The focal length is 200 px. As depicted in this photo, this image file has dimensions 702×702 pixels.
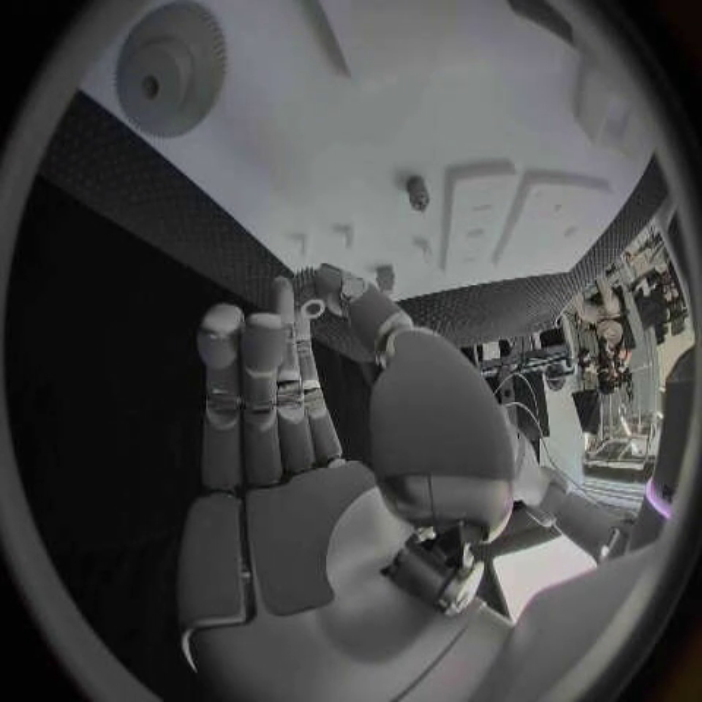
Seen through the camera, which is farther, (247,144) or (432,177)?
(432,177)

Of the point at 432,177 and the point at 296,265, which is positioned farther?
the point at 296,265

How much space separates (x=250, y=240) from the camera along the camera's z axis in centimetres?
15.9

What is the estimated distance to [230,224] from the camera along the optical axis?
137 millimetres

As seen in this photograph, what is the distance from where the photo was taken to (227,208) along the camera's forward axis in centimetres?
12.1

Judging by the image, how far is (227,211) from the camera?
4.87 inches

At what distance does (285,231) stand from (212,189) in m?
0.067

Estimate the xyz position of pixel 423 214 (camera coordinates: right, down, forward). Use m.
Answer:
(0.064, -0.090, 0.140)

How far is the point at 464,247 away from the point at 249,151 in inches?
7.70

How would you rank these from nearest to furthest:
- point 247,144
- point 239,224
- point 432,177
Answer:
point 247,144 < point 432,177 < point 239,224

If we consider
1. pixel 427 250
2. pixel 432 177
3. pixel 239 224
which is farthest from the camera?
pixel 427 250

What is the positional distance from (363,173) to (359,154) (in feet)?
0.043

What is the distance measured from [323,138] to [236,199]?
0.074 metres

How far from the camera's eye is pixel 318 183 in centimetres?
11.6

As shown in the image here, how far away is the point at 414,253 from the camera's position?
0.617ft

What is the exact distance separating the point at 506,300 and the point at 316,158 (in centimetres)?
35.8

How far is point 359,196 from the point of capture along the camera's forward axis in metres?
0.128

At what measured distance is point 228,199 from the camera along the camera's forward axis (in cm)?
11.4

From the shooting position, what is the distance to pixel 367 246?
0.585 ft

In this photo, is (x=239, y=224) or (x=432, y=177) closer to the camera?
(x=432, y=177)

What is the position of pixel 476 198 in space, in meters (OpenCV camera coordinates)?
(0.099, -0.093, 0.113)

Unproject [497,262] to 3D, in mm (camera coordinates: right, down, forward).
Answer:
(181, -84, 184)

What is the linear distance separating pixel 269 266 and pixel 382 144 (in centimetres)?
15.0
